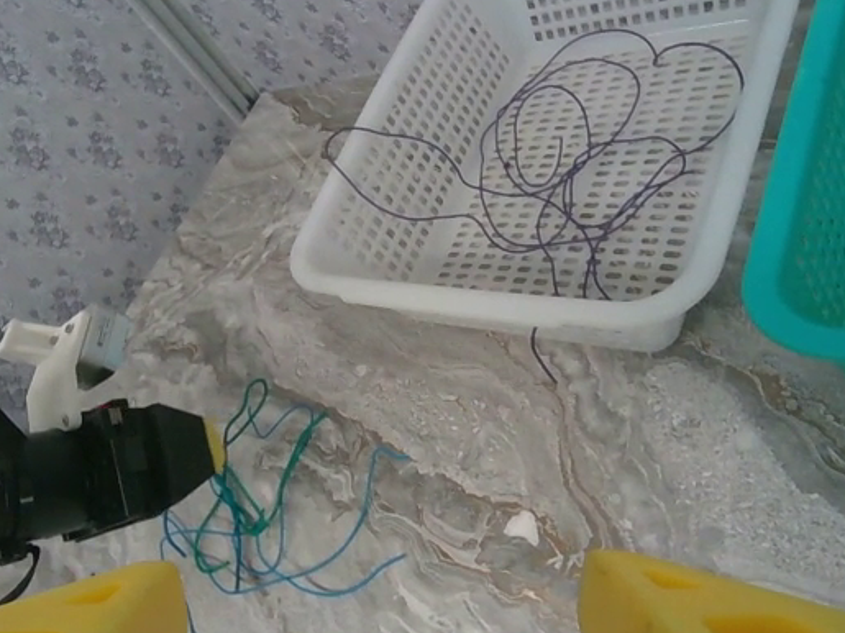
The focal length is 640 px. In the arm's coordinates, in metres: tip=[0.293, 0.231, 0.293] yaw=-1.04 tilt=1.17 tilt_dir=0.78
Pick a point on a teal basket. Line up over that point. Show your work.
Teal basket: at (821, 268)
Where the gripper would land: below the picture
Gap right in the picture ~ 0.121 m
Gap up in the picture ~ 0.176 m
Picture right, in the arm's axes = (cos(yaw), sin(yaw)) = (cos(-1.04), sin(-1.04)) = (0.506, -0.862)
Picture up, in the arm's axes = (-sin(yaw), cos(yaw)) = (0.862, 0.506)
Move = gap right * picture right + gap up * picture up = 0.121 * (0.506, -0.862) + 0.176 * (0.862, 0.506) = (0.213, -0.015) m
New position = tip + move = (0.293, 0.231) + (0.213, -0.015) = (0.506, 0.216) m
Distance to move = sqrt(0.213**2 + (-0.015)**2) = 0.214 m
Lined up before moving (within 0.02 m)? 0.214 >= 0.02, so no
